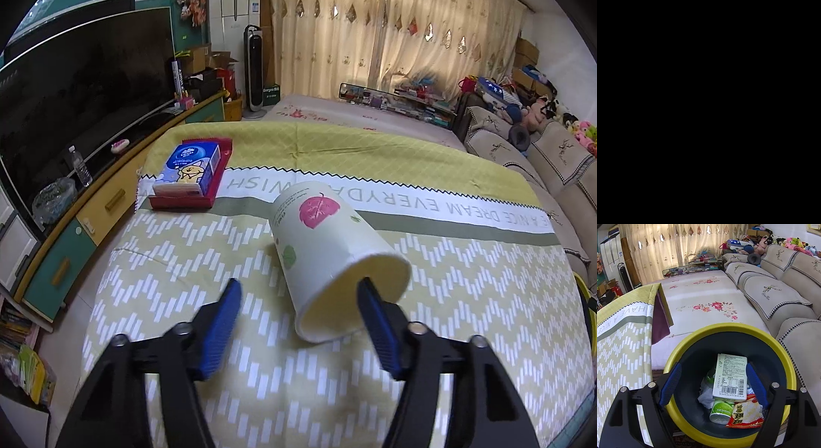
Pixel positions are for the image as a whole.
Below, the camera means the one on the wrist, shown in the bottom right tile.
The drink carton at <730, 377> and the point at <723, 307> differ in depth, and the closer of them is the drink carton at <730, 377>.
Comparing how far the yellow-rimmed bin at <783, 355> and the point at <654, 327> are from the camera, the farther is the point at <654, 327>.
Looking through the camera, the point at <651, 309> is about 8.5 inches away.
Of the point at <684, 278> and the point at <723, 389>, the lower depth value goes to the point at <723, 389>.
